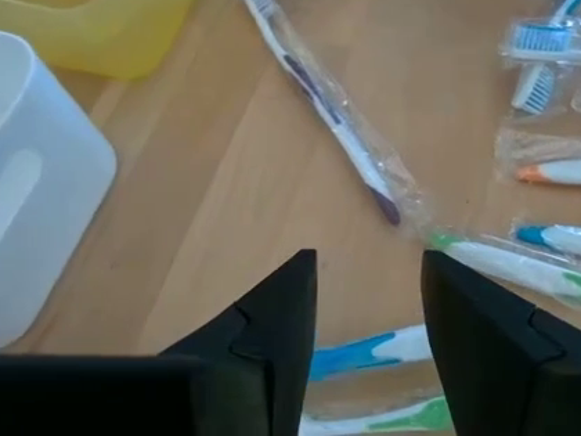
Aligning the fingers with the green-and-white toothbrush located at (559, 281), as seen in the wrist camera, takes a vertical move of 4.8cm down.
The forward distance from the fingertips along the tool axis to the green-and-white toothbrush located at (559, 281) is 7.4cm.
The side of the gripper that the green-and-white toothbrush located at (559, 281) is on is the right.
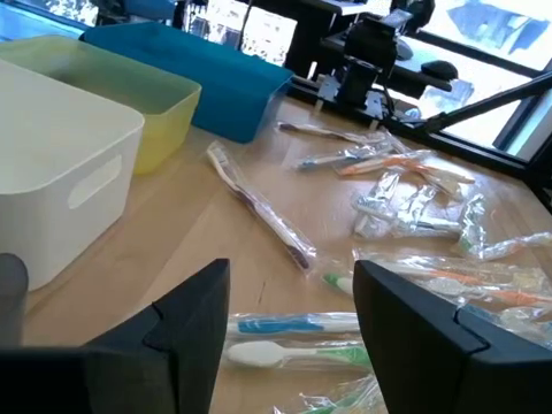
The forward distance from the fingertips along the tool axis to the white bin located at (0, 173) is 19.9cm.
The side of the gripper that the white bin is on is the left.
